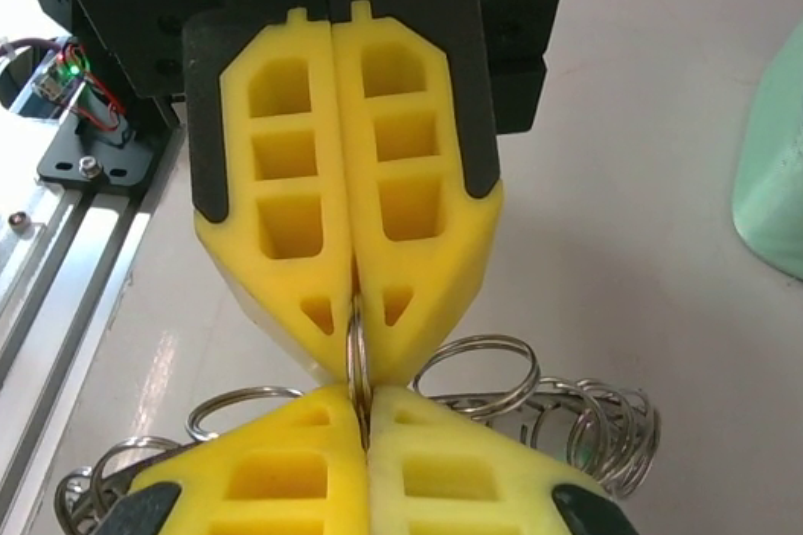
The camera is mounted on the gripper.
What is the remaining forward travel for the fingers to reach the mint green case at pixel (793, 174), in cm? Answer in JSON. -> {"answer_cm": 22.4}
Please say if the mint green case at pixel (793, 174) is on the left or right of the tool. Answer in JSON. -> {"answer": "right"}
